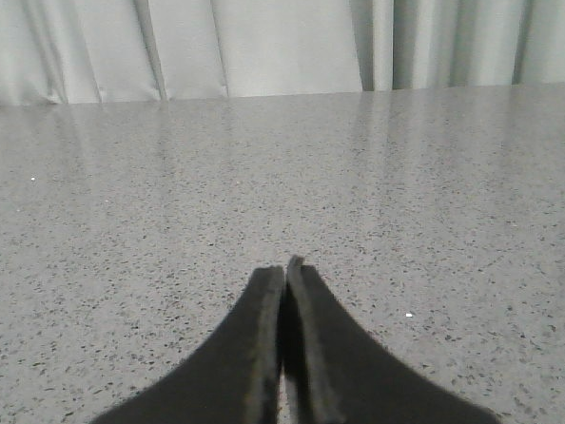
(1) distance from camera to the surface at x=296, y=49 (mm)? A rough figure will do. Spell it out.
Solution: six hundred thirty-two millimetres
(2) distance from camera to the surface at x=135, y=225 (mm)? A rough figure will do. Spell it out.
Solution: three hundred twenty-nine millimetres
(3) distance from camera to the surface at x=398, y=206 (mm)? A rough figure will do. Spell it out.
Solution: three hundred thirty-seven millimetres
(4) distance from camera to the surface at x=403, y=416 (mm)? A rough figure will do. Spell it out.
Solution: sixty-one millimetres
